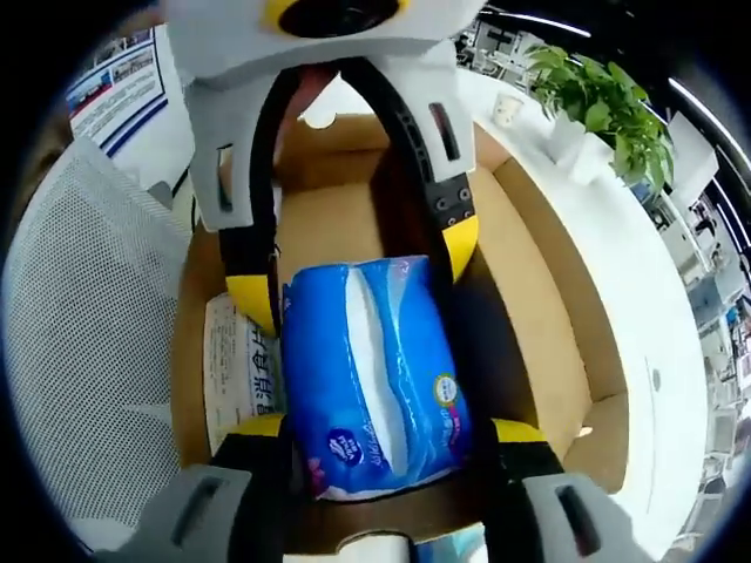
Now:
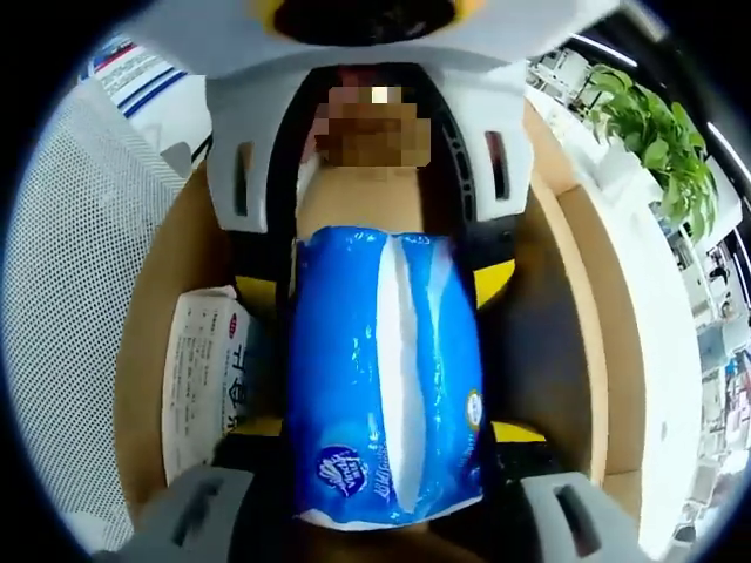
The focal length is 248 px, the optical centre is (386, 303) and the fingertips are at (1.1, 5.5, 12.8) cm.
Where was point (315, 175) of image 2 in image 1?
[288, 200]
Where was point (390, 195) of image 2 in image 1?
[350, 206]
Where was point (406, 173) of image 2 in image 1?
[360, 184]
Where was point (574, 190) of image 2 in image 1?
[507, 162]
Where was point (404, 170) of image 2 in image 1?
[359, 183]
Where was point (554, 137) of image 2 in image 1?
[496, 125]
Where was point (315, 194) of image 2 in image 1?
[289, 215]
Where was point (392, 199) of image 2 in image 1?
[352, 210]
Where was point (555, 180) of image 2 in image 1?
[488, 159]
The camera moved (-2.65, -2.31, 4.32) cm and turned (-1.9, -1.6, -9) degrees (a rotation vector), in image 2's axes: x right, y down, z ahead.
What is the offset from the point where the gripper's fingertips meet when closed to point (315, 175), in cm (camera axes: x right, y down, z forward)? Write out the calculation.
Match in image 1: (288, 200)
Lens distortion: too large to triangulate
Depth by eye: about 18.6 cm
Right of the camera: about -6.1 cm
Down from the camera: about -11.0 cm
Offset = (right, down, depth) - fingertips = (-6.1, -11.0, 18.6) - (1.1, 5.5, 12.8) = (-7.2, -16.5, 5.8) cm
Between the fingers? no
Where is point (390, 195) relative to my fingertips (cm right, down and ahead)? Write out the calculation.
Match in image 1: (350, 206)
Lens distortion: too large to triangulate
Depth by eye: about 18.9 cm
Right of the camera: about 0.3 cm
Down from the camera: about -8.8 cm
Offset = (right, down, depth) - fingertips = (0.3, -8.8, 18.9) - (1.1, 5.5, 12.8) = (-0.8, -14.3, 6.1) cm
Between the fingers? no
